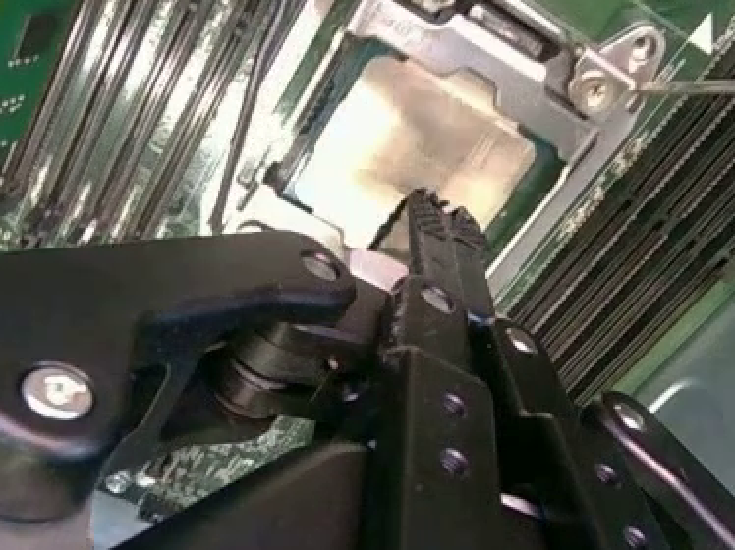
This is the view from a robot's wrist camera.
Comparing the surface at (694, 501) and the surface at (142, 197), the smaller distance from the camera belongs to the surface at (694, 501).
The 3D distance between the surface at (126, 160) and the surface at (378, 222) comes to 6 cm.
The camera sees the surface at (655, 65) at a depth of 17 cm.
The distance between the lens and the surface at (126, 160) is 18 cm.
